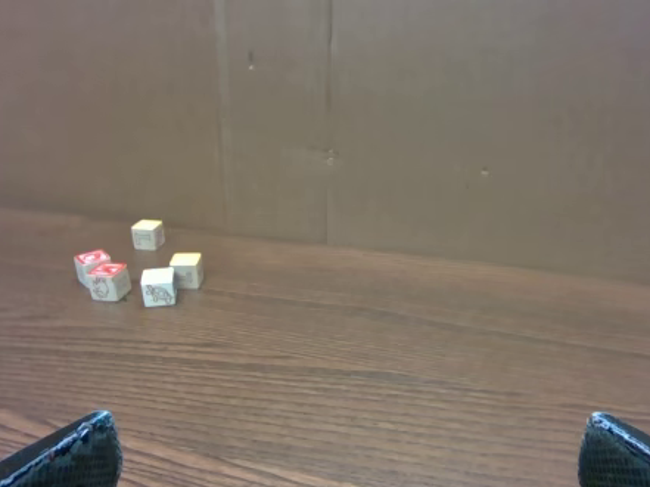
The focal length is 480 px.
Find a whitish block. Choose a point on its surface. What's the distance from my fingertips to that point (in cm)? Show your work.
Where the fingertips would meet: pixel (345, 439), depth ≈ 9.5 cm
Whitish block: pixel (159, 289), depth ≈ 48.4 cm
Forward = object depth - fingertip depth = 48.4 - 9.5 = 38.9 cm
Right of the fingertips ≈ -18.9 cm
Down from the fingertips ≈ -0.8 cm
Total distance = √(forward² + right² + down²) = √(38.9² + (-18.9)² + (-0.8)²) = 43.3 cm
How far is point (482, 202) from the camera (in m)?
0.588
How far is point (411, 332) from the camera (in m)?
0.464
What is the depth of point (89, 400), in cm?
36.6
